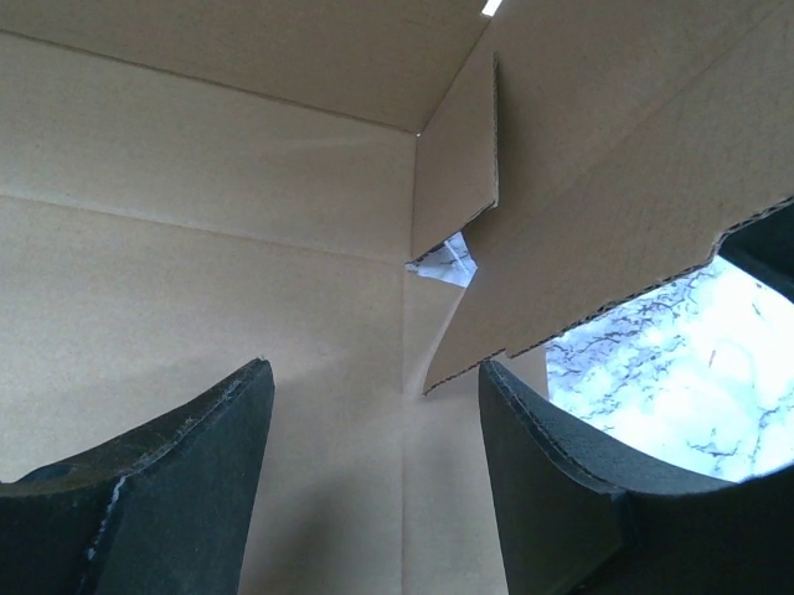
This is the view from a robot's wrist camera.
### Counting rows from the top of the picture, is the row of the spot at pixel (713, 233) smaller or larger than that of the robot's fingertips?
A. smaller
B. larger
A

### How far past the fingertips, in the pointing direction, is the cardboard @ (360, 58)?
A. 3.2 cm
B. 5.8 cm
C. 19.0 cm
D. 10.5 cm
D

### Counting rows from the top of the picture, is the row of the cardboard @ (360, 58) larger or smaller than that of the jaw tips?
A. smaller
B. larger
A

